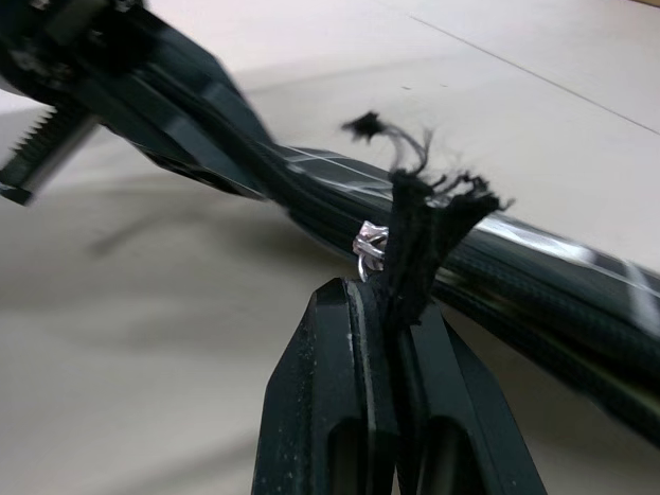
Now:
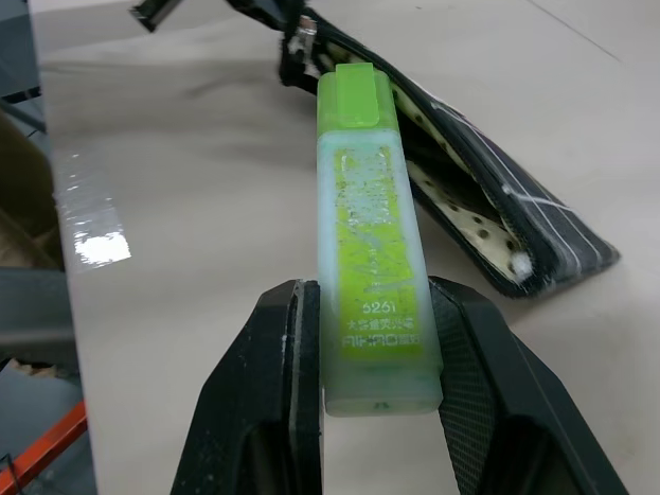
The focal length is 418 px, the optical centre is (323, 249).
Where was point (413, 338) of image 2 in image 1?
moved
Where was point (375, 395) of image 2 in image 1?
moved
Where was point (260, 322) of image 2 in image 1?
on the gripper
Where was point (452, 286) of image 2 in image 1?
on the gripper
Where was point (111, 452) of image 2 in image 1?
out of view
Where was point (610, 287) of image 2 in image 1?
out of view
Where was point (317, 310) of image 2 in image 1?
on the gripper
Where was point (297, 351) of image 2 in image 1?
on the gripper
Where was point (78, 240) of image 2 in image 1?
out of view
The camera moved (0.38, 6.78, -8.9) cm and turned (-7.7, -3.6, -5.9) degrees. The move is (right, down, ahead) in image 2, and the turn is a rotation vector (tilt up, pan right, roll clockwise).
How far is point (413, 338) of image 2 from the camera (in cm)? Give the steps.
Same point in image 1: it moved, so can't triangulate
Estimated depth ≈ 8.0 cm
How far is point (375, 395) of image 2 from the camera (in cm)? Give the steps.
Same point in image 1: it moved, so can't triangulate
Estimated depth ≈ 7.8 cm
